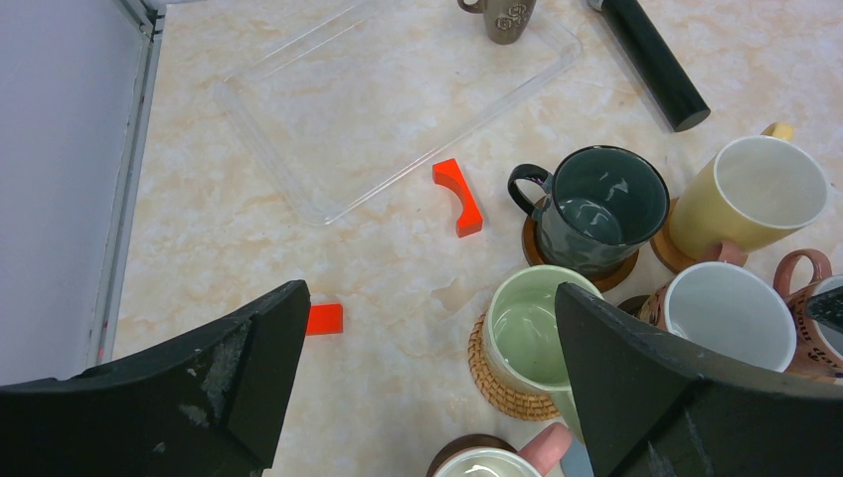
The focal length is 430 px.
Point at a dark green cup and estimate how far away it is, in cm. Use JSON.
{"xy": [601, 214], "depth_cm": 41.4}
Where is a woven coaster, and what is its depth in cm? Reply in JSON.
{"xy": [525, 406], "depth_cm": 35.9}
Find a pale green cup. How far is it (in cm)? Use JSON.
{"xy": [522, 348], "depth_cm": 37.3}
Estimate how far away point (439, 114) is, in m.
0.489
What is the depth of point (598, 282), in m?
0.396
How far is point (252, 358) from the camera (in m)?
0.103
